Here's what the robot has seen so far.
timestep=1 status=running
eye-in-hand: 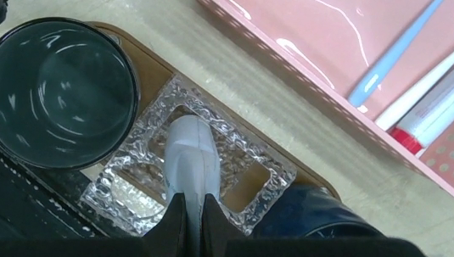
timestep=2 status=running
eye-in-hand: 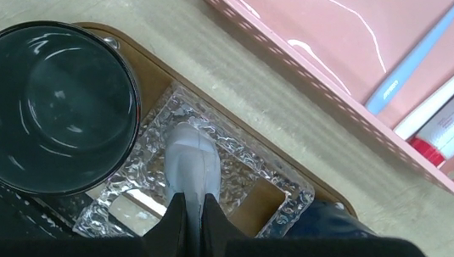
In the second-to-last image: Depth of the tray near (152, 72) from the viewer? 11.7 inches
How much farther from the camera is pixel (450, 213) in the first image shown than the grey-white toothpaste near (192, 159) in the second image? 9.0 inches
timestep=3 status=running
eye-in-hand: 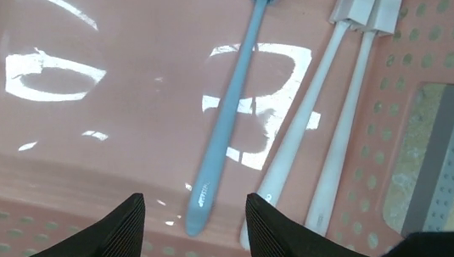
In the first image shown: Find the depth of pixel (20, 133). 8.8 inches
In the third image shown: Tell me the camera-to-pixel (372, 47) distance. 9.7 inches
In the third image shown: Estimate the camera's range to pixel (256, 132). 9.7 inches
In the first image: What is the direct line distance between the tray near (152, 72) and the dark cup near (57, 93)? 3.0 inches
